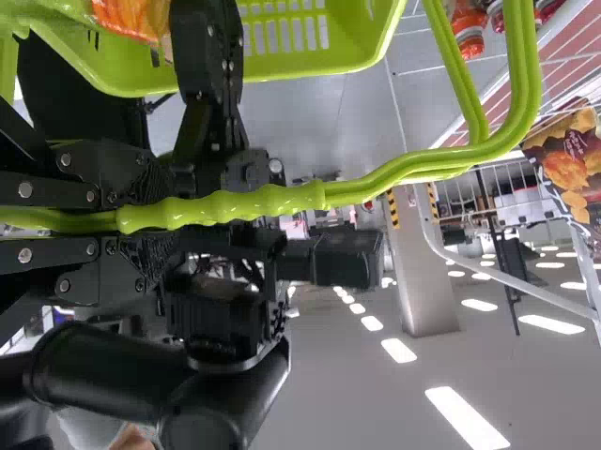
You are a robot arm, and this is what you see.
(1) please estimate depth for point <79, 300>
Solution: Point <79, 300> sits about 0.137 m away.
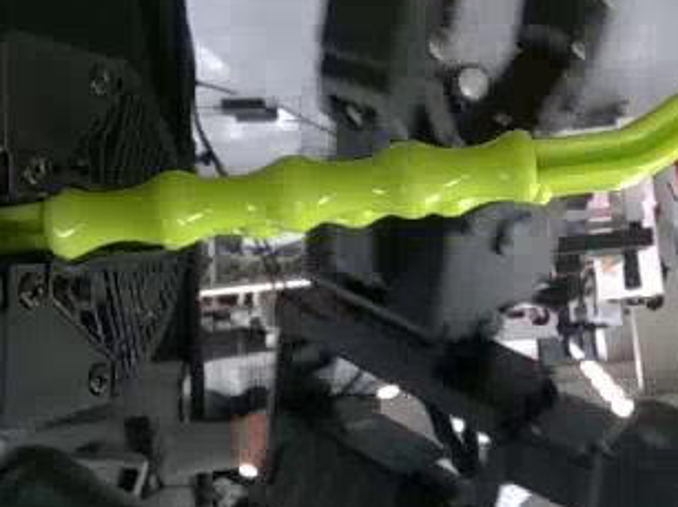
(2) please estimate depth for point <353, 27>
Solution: Point <353, 27> sits about 0.208 m away.
